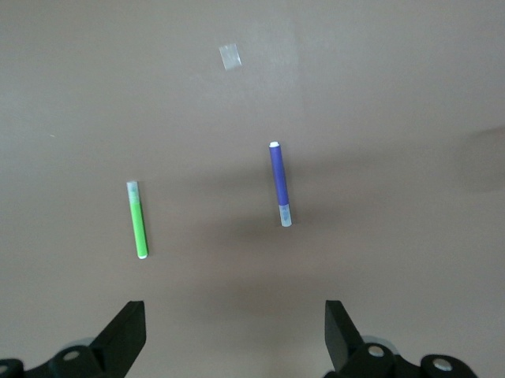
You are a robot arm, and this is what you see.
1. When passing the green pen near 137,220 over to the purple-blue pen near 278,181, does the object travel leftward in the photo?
No.
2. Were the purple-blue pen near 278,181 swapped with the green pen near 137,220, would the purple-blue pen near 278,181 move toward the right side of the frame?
No.
